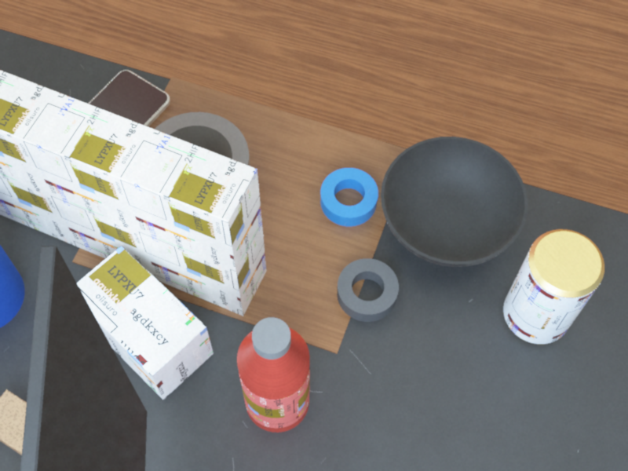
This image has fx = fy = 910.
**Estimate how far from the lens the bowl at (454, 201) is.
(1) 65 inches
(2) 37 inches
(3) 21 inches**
2

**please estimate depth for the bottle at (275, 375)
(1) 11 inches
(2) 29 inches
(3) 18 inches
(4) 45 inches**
2

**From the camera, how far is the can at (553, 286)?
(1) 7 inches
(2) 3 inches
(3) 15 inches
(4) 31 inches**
4

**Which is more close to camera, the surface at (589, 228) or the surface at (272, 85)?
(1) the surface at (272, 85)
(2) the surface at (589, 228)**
2

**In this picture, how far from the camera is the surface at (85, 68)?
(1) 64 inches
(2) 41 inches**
2

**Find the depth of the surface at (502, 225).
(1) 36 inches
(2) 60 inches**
1

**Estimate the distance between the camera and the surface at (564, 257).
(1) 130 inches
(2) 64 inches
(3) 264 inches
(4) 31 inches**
4

